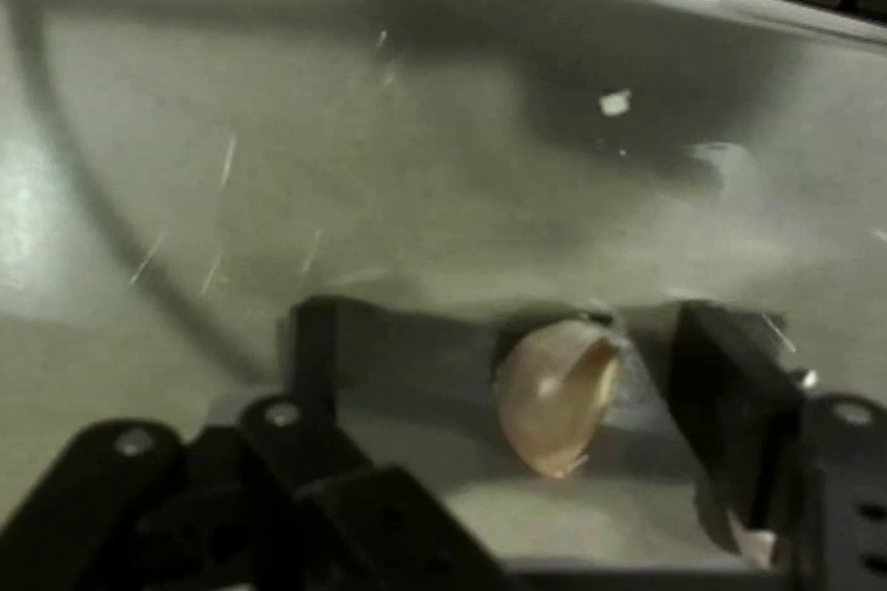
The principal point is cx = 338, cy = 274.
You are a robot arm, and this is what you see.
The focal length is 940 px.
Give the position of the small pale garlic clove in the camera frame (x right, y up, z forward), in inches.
(1.5, -0.8, 6.3)

